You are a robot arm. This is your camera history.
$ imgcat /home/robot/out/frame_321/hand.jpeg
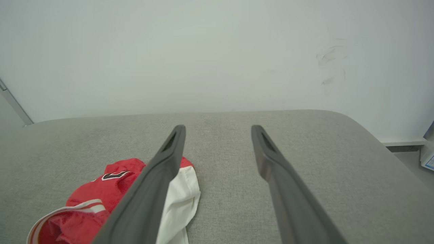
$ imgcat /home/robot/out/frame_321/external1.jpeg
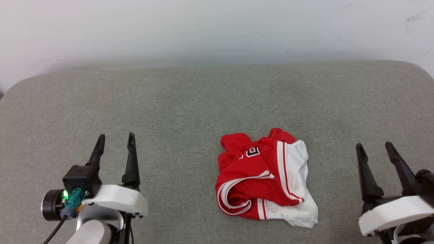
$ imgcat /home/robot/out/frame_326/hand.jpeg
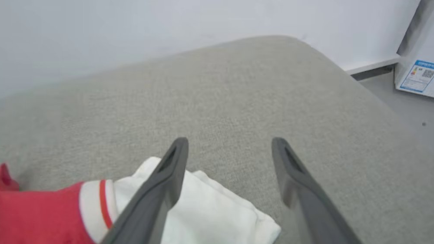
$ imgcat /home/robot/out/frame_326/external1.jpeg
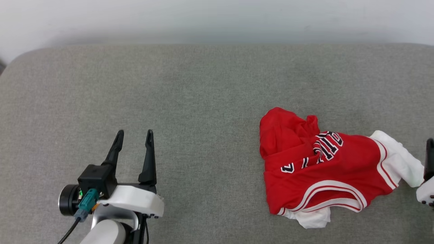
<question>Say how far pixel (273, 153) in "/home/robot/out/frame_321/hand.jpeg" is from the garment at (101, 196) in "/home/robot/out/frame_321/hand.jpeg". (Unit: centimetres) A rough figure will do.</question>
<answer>~24 cm.</answer>
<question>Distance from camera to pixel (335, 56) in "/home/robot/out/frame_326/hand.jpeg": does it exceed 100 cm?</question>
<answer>No.</answer>
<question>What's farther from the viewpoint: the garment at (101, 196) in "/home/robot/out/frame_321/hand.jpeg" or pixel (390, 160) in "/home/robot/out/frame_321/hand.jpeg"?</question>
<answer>Pixel (390, 160) in "/home/robot/out/frame_321/hand.jpeg".</answer>
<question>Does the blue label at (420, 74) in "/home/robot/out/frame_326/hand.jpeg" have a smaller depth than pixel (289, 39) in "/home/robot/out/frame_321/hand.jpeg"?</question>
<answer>No.</answer>
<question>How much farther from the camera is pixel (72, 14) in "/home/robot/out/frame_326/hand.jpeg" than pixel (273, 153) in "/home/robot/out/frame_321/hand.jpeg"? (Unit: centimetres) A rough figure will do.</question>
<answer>37 cm.</answer>
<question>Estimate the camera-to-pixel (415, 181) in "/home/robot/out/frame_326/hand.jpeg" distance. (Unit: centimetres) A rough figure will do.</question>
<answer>~17 cm.</answer>
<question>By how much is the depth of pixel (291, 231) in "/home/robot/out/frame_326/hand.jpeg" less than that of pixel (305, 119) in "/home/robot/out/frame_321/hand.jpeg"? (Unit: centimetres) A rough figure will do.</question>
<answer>30 cm.</answer>
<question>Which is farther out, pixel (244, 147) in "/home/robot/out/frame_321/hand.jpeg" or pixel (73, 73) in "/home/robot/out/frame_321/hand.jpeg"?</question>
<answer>Pixel (73, 73) in "/home/robot/out/frame_321/hand.jpeg".</answer>
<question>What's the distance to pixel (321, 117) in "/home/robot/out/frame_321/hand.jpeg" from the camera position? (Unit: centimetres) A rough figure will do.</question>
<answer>~45 cm.</answer>
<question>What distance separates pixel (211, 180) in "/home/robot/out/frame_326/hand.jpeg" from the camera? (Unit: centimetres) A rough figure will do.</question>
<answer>~18 cm.</answer>
